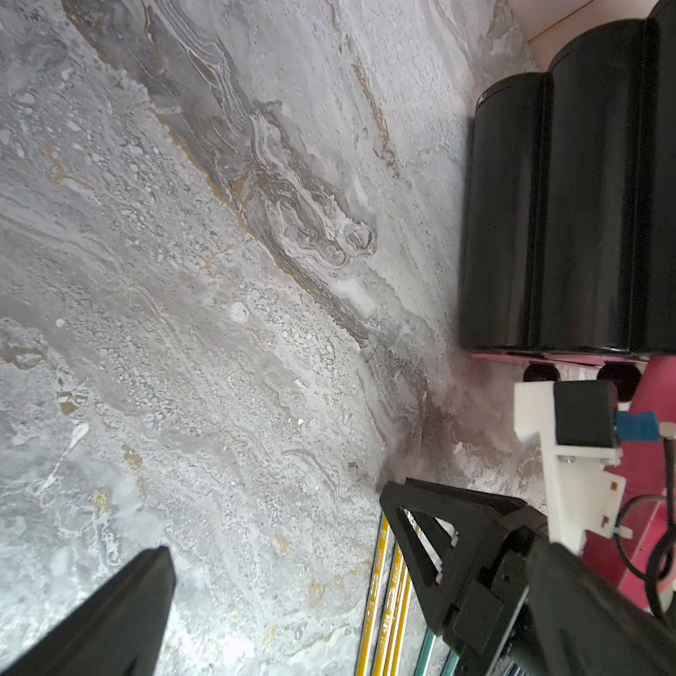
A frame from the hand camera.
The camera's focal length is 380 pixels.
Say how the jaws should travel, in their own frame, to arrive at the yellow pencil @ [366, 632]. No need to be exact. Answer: right: 1 cm; down: 19 cm; forward: 9 cm
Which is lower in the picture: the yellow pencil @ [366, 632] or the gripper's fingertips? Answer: the yellow pencil @ [366, 632]
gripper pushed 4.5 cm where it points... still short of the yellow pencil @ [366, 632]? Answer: yes
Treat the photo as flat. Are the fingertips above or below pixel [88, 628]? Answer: above
